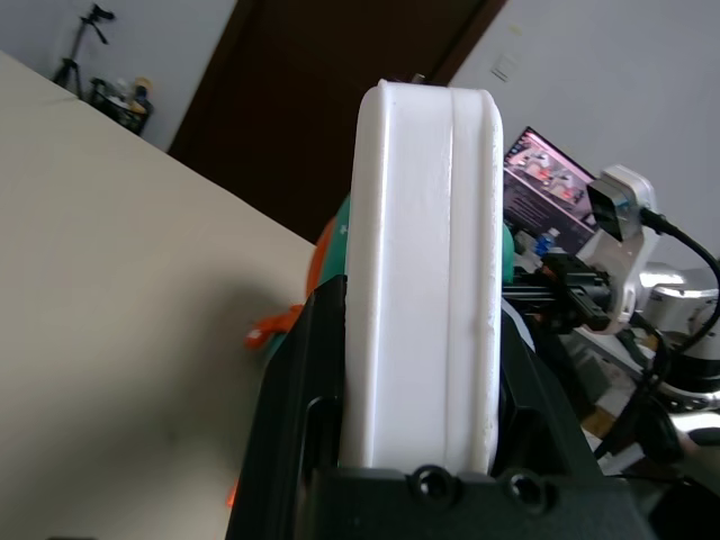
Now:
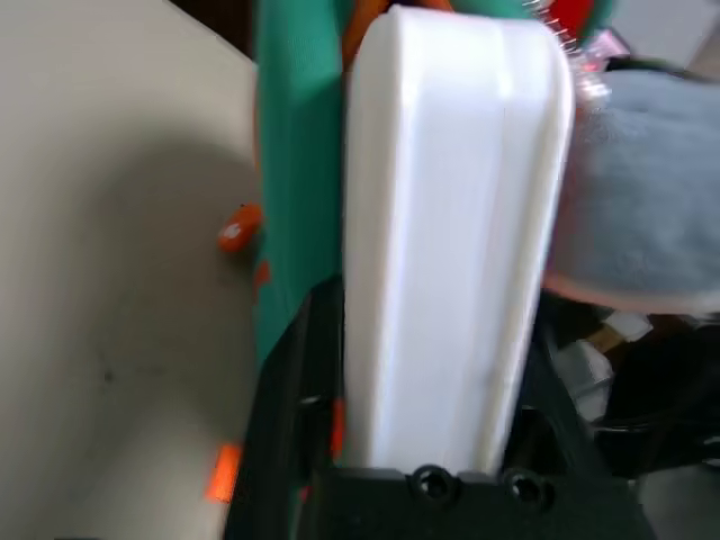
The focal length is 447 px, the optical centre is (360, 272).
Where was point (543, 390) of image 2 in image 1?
on the gripper
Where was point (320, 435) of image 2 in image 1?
on the gripper
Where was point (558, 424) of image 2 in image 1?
on the gripper
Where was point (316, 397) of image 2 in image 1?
on the gripper
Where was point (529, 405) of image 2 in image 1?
on the gripper
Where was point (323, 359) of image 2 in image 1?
on the gripper
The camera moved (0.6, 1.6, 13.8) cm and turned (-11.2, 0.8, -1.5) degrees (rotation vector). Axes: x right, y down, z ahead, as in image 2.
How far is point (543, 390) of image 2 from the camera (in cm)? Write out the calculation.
In image 1: it moves with the camera, so can't triangulate
Depth: about 8.1 cm
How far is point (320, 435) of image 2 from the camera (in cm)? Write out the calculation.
In image 1: it moves with the camera, so can't triangulate
Depth: about 7.6 cm
